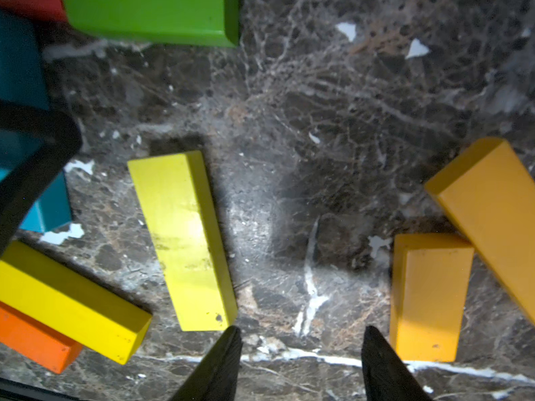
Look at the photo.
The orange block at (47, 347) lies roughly 167 millimeters from the fingertips.
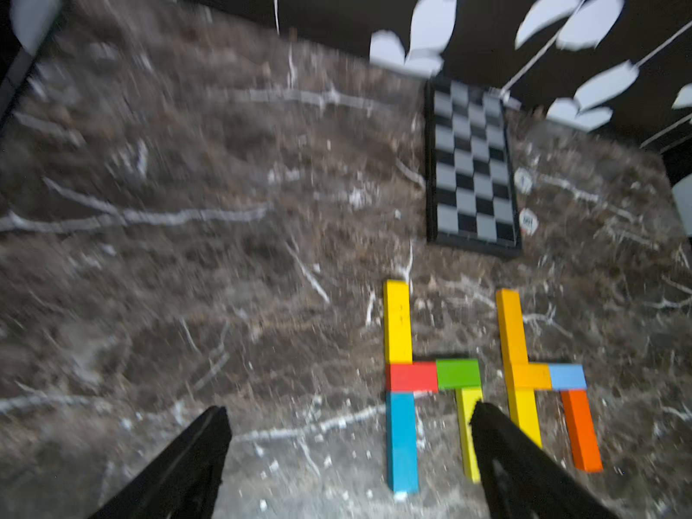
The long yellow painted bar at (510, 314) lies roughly 378 millimeters from the fingertips.
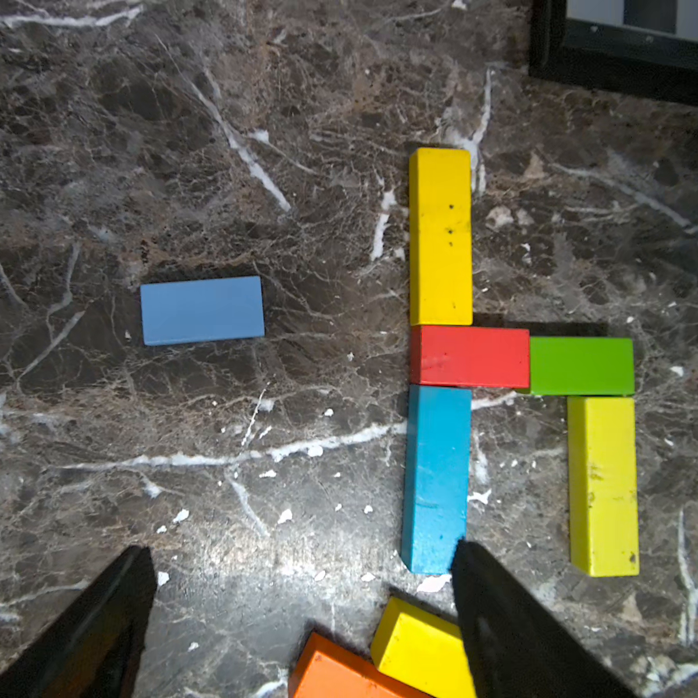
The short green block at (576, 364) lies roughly 193 millimeters from the fingertips.
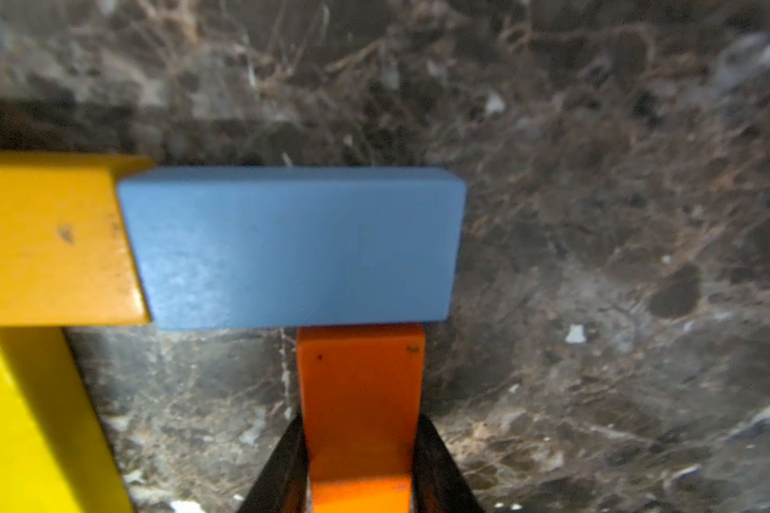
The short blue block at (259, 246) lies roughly 67 millimeters from the fingertips.
